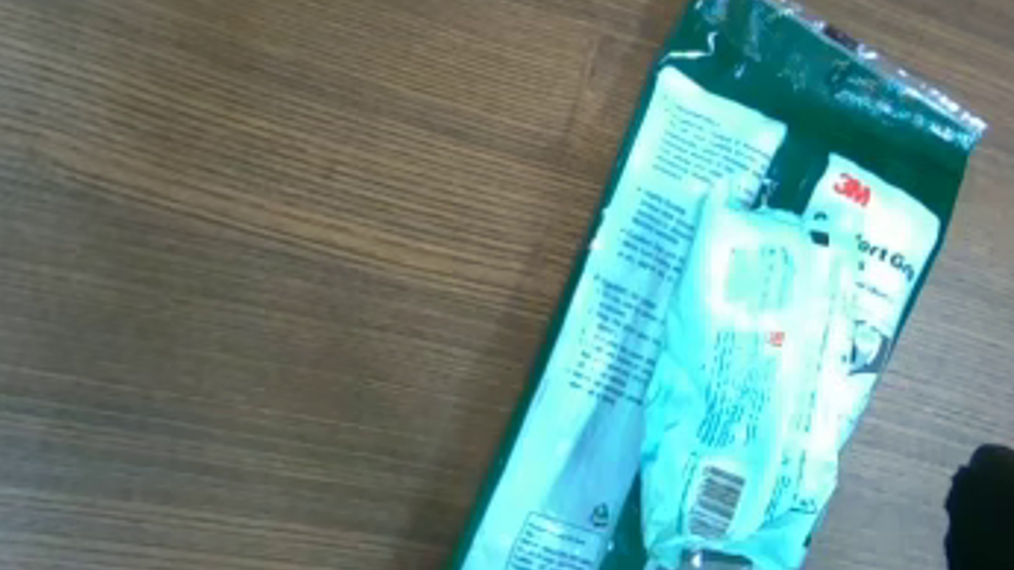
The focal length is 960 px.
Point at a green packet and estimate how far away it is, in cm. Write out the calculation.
Position in the image: (783, 118)
Opposite edges: (557, 319), (841, 439)
Size in pixels = sqrt((841 - 557)^2 + (439 - 319)^2) = 308 px
Real size: about 10.7 cm
Depth = focal length * real size / size in pixels = 960 * 10.7 / 308 = 33.4 cm
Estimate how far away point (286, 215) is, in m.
0.305
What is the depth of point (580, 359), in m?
0.313
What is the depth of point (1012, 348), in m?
0.381
